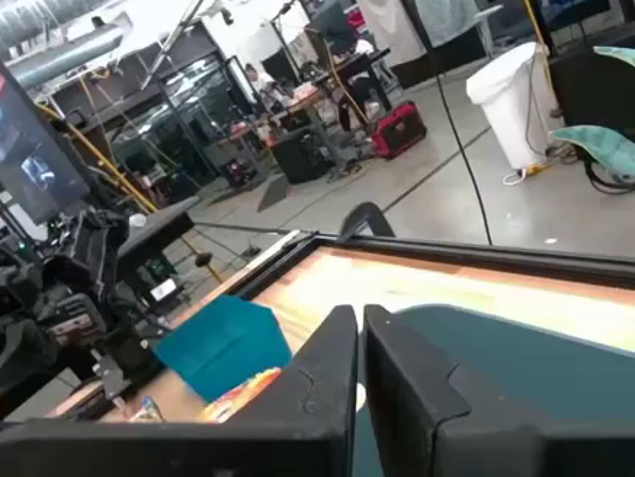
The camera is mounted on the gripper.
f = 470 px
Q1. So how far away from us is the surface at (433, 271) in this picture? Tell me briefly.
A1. Looks like 0.59 m.

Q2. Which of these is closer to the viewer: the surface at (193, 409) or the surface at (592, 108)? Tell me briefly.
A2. The closer one is the surface at (193, 409).

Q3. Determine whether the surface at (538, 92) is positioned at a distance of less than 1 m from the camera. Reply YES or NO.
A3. NO

